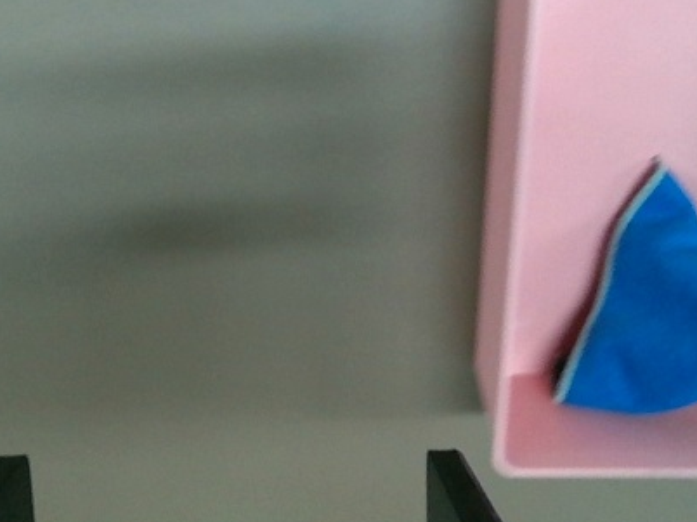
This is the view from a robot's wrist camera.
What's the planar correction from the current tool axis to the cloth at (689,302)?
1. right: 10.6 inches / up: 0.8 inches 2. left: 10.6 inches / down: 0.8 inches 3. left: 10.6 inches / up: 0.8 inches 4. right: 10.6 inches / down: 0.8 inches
4
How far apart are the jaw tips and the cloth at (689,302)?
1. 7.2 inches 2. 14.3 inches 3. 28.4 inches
2
